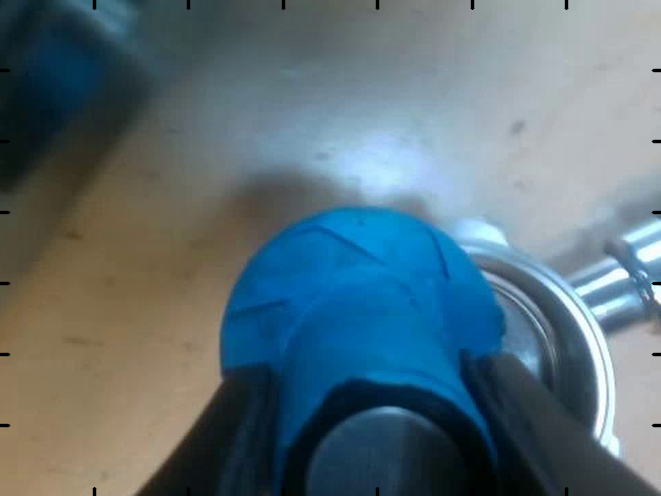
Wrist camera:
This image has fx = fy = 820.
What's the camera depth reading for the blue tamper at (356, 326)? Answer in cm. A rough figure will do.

11 centimetres

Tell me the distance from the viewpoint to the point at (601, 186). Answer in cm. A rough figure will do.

20 centimetres

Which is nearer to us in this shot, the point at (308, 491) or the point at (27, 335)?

the point at (308, 491)

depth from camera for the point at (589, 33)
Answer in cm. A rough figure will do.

20 centimetres

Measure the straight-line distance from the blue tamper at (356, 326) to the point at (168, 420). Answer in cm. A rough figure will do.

10 centimetres

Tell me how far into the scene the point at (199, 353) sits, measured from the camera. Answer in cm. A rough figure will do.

20 centimetres

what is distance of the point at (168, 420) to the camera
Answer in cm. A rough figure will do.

20 centimetres

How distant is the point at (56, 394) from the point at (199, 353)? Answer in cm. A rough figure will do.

3 centimetres

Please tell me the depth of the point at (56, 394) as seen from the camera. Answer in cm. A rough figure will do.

19 centimetres

